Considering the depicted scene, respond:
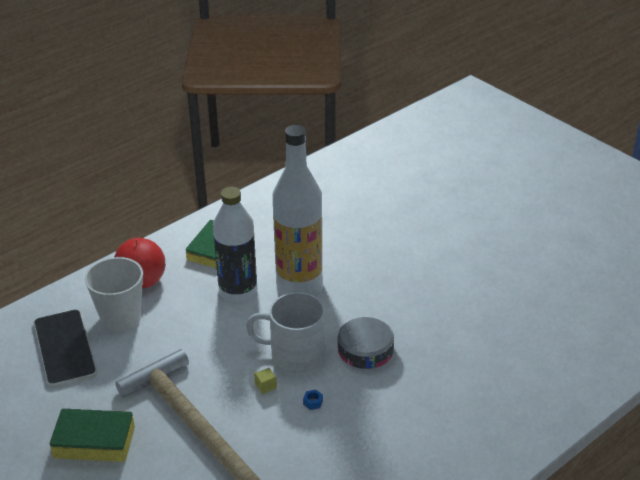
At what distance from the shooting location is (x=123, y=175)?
11.283 feet

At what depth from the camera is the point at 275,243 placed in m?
1.707

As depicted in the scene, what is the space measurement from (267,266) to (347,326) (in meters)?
0.228

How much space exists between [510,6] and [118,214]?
1.913m

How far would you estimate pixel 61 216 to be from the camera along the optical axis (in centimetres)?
327.5

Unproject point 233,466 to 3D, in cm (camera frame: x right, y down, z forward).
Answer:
(-11.6, 30.3, 145.8)

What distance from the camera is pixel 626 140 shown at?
11.708 feet

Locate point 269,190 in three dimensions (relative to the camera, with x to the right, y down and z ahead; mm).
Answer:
(-92, -90, 1987)

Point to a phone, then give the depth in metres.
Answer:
(64,348), 1.659 metres

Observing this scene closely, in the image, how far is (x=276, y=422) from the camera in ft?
5.084

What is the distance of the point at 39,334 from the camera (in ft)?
5.523

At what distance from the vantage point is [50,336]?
168.0 centimetres

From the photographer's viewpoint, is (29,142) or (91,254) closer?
(91,254)

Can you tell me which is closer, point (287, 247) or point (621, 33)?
point (287, 247)

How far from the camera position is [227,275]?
171.9 centimetres

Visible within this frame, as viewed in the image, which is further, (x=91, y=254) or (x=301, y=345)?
(x=91, y=254)

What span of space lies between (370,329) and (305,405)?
0.161 metres

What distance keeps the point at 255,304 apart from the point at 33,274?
1.497 metres
